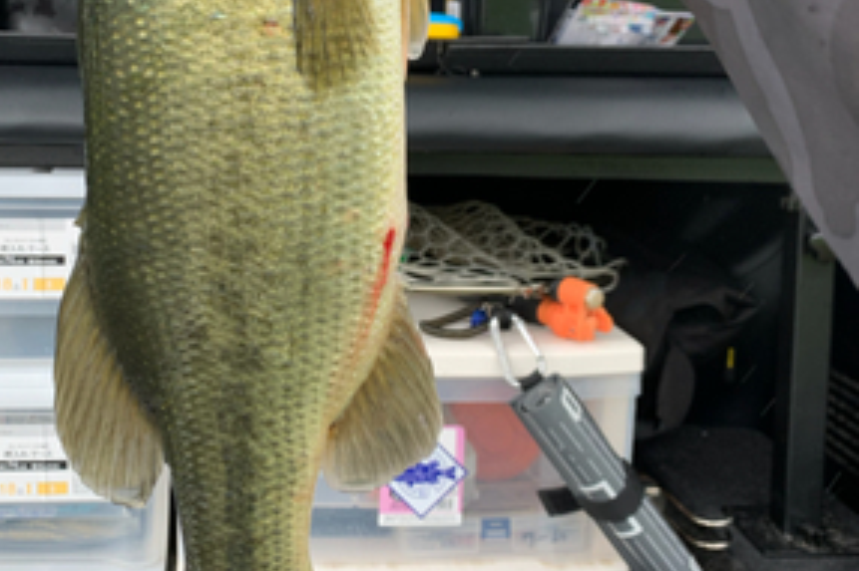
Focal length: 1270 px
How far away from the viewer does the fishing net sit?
39.3 inches
